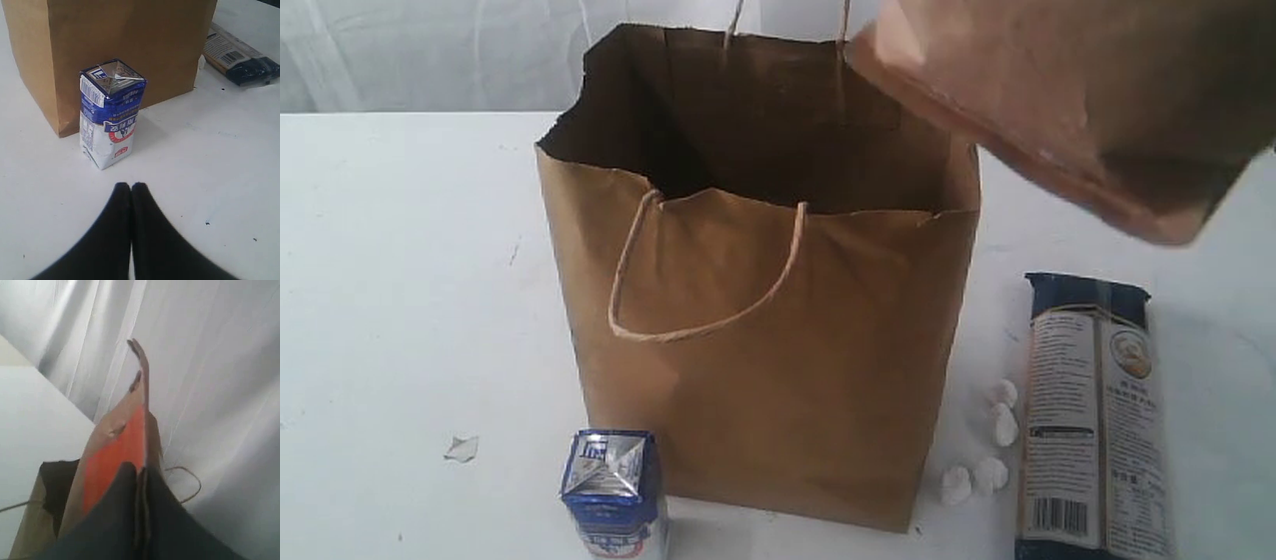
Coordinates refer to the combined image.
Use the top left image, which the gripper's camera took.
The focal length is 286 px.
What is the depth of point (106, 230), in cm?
8.1
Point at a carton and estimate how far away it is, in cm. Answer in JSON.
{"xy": [110, 111], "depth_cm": 24.3}
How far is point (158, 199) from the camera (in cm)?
28.0
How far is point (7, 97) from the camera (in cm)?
38.2
